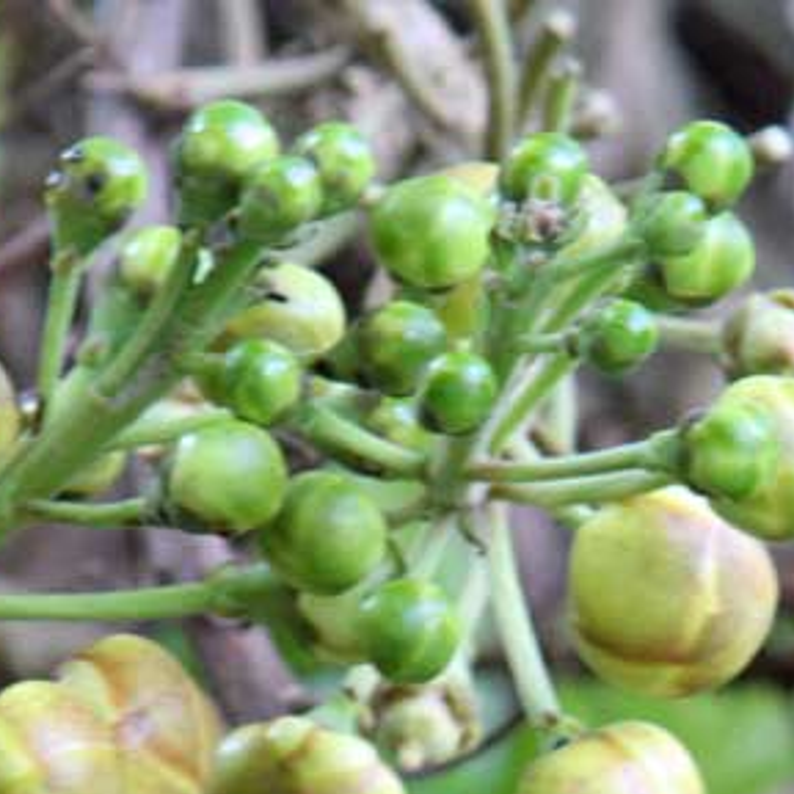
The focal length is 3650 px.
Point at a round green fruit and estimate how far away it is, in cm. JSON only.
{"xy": [668, 594], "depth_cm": 21.2}
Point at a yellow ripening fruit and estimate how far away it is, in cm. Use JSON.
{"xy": [147, 740], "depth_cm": 20.9}
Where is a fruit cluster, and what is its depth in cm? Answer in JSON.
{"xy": [359, 483], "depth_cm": 22.0}
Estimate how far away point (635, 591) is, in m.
0.21
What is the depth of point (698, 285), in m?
0.21
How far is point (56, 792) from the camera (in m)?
0.20
